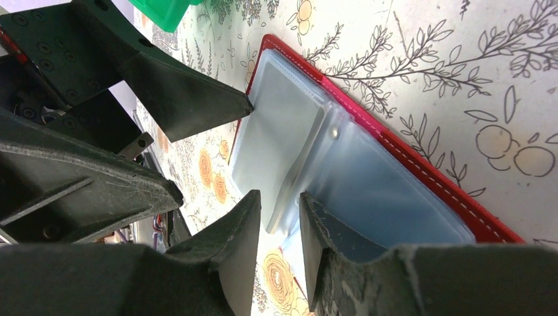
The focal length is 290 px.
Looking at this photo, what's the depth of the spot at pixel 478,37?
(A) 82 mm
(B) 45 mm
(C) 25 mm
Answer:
A
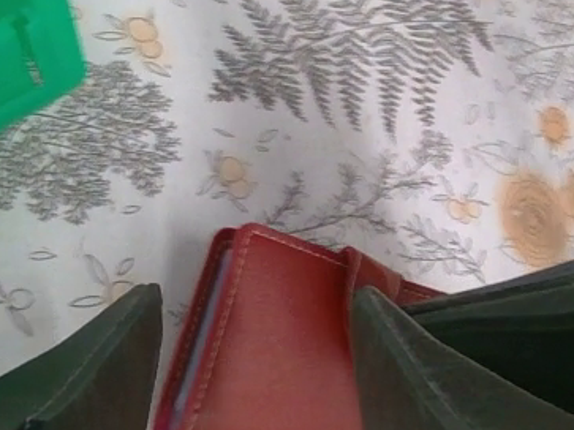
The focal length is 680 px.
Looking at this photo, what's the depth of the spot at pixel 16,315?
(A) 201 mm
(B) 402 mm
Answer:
A
